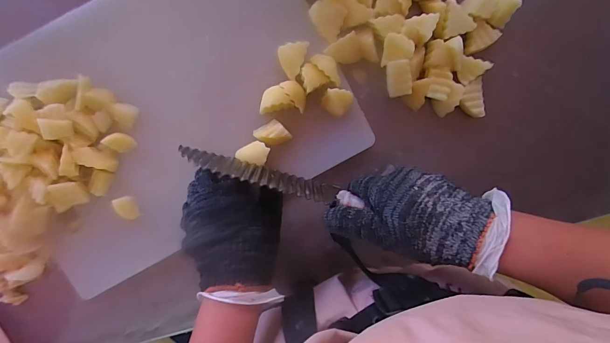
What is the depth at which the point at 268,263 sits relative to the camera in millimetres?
308

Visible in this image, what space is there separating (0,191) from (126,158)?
0.12 m

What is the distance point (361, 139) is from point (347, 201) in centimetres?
9.7

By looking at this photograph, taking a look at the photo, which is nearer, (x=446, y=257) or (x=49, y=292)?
(x=446, y=257)

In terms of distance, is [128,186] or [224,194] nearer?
[224,194]

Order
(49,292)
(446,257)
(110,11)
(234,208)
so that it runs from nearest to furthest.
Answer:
(446,257) < (234,208) < (110,11) < (49,292)

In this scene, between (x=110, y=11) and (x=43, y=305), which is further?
(x=43, y=305)

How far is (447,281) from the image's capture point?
30.3 centimetres

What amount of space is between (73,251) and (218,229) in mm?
183

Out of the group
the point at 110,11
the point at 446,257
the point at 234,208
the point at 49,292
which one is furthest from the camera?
the point at 49,292

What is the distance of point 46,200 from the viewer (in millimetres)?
333

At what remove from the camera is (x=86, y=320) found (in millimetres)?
377

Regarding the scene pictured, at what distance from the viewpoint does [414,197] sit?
264 mm

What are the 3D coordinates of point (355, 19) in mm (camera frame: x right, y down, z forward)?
(49, -149, 339)

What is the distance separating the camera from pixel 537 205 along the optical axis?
0.44 meters

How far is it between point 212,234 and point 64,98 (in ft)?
0.65

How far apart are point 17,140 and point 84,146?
0.168 feet

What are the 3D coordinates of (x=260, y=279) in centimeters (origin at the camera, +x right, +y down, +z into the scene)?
(-3.7, 9.2, 29.3)

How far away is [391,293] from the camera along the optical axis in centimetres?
27.4

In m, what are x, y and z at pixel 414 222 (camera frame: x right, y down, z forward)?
(0.081, 0.038, 0.255)

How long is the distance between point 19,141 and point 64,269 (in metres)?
0.14

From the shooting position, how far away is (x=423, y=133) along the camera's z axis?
1.286 ft

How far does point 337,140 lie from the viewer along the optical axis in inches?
14.28
